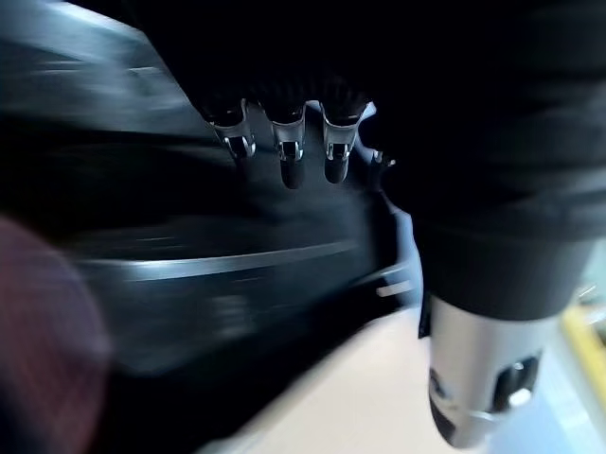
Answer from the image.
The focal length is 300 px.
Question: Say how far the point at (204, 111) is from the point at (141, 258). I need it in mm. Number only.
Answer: 110

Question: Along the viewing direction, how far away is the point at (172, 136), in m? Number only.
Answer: 0.194

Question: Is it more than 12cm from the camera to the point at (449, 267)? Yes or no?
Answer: no

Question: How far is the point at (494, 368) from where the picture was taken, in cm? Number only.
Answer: 7.5

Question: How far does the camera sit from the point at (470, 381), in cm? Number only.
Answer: 7.9

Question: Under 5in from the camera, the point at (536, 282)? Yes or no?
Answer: yes

